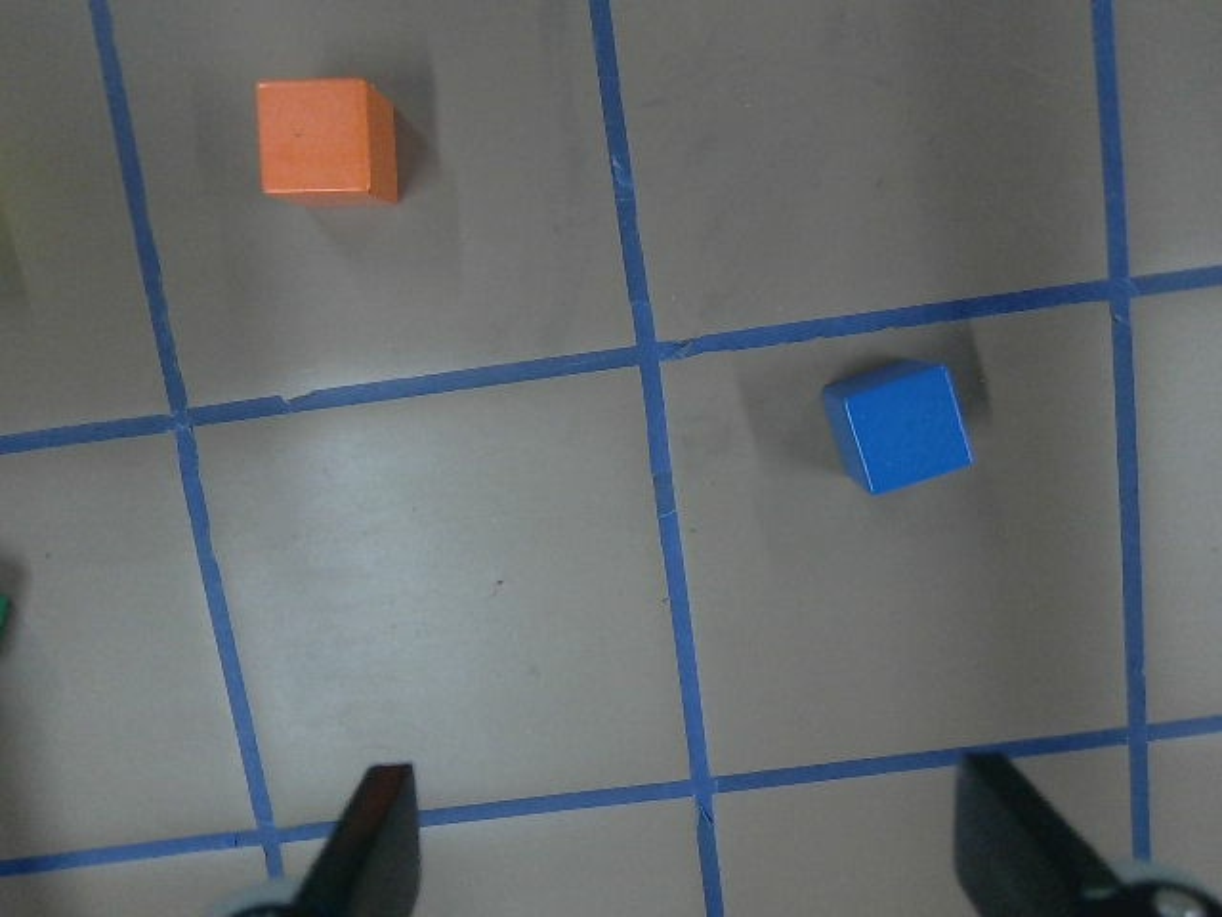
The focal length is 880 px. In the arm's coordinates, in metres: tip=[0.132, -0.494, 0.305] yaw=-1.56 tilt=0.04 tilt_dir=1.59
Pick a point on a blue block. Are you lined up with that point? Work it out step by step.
Blue block: at (898, 421)
Going straight down, the gripper lands at: (661, 514)
Offset right in the picture ≈ 0.109 m
Offset up in the picture ≈ 0.050 m
Picture right, in the arm's axes = (cos(yaw), sin(yaw)) = (cos(-1.56), sin(-1.56)) = (0.011, -1.000)
Picture up, in the arm's axes = (-sin(yaw), cos(yaw)) = (1.000, 0.011)
Move = offset right × picture right + offset up × picture up = 0.109 × (0.011, -1.000) + 0.050 × (1.000, 0.011) = (0.051, -0.108) m
Goal = tip + move = (0.132, -0.494) + (0.051, -0.108) = (0.183, -0.602) m
Distance to move = √(0.051² + (-0.108)²) = 0.119 m
Lined up (within 0.02 m)? 0.119 ≥ 0.02, so no
